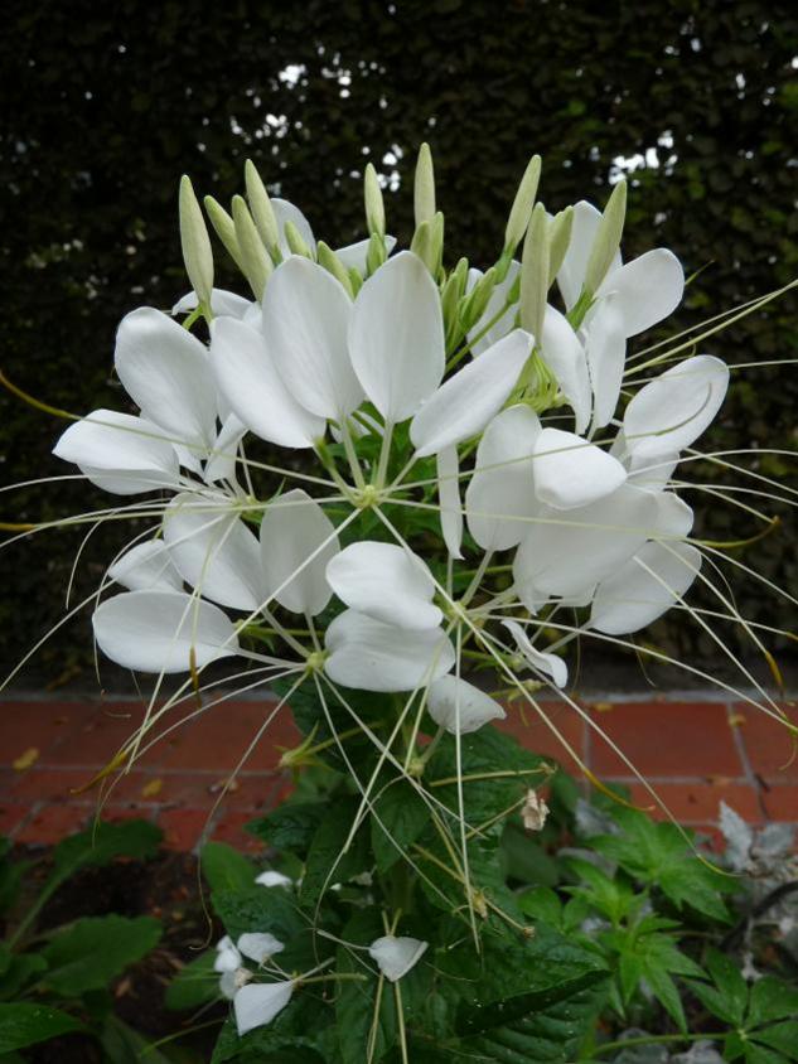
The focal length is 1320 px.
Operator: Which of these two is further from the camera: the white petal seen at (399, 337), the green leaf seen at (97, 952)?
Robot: the green leaf
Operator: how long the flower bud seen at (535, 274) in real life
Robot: 2.8 centimetres
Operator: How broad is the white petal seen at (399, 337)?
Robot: 1.7 centimetres
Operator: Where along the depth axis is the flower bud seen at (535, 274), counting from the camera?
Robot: 26.0 centimetres
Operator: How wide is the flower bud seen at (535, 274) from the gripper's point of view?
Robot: 0.5 centimetres
